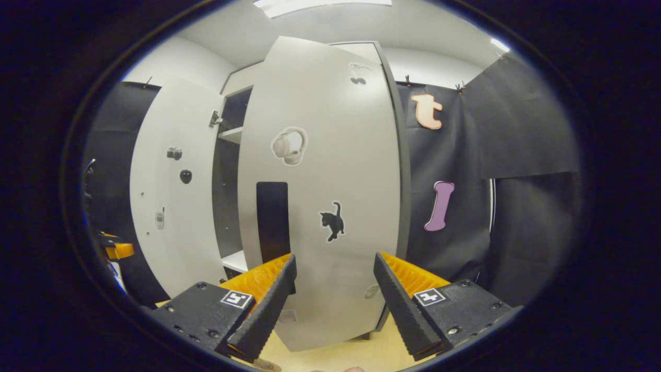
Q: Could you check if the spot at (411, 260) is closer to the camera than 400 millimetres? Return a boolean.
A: false
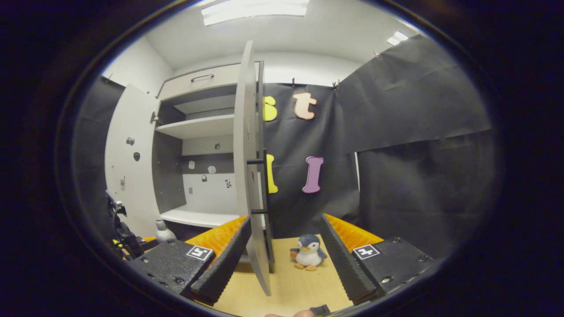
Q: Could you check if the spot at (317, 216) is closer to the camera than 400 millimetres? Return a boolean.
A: false
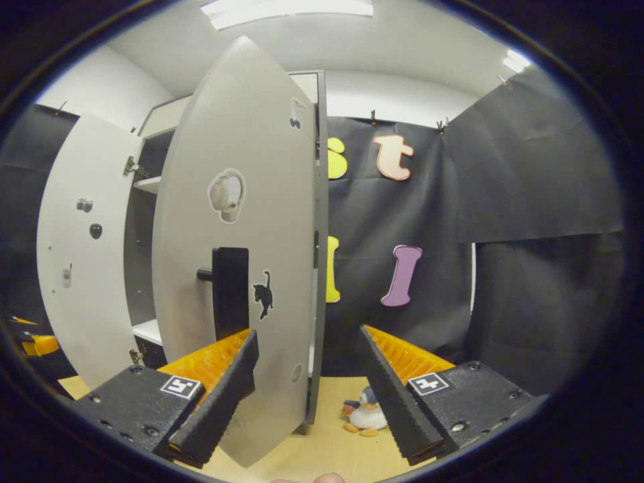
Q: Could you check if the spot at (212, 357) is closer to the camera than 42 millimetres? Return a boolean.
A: false
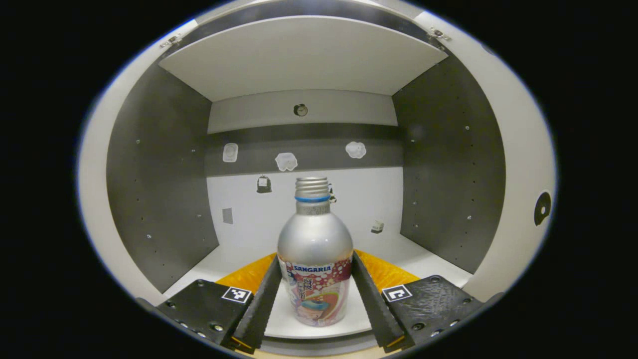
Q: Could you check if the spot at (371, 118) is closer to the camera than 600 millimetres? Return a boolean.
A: true
